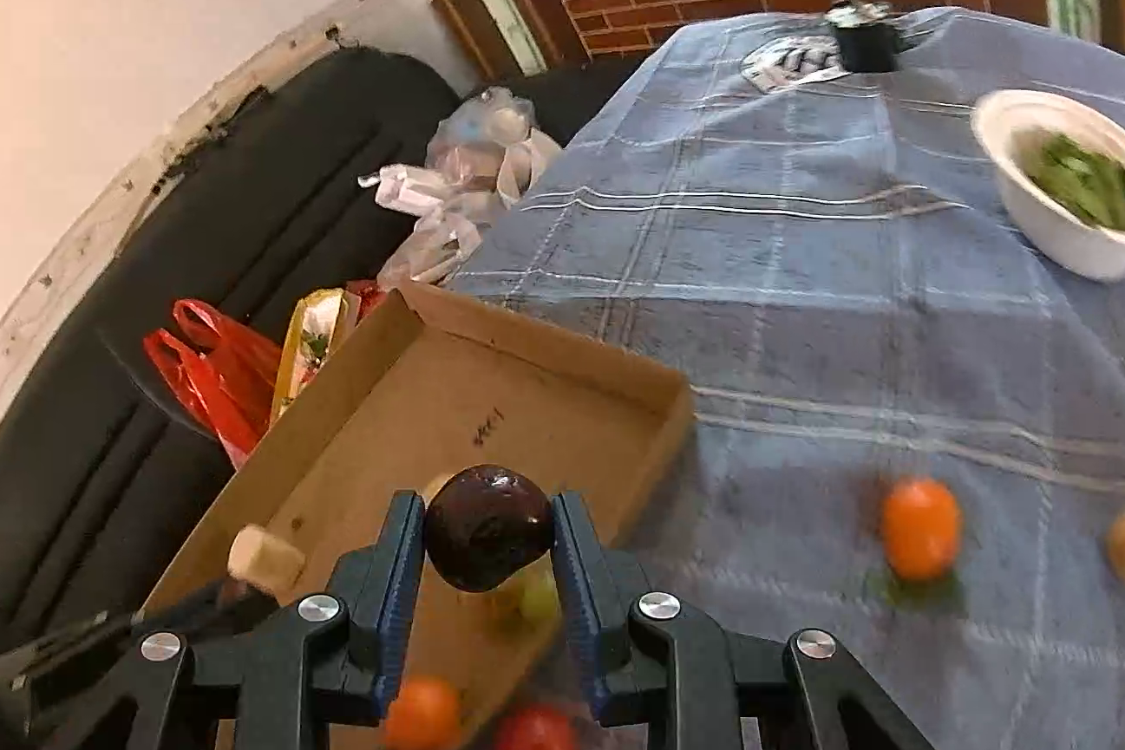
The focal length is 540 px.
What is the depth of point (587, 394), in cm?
26.5
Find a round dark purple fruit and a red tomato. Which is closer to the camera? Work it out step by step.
Round dark purple fruit: at (491, 522), depth ~ 11.2 cm
Red tomato: at (534, 745), depth ~ 15.4 cm
Depths: 11.2 < 15.4
Answer: round dark purple fruit
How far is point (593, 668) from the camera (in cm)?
7.0
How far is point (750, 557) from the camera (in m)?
0.183
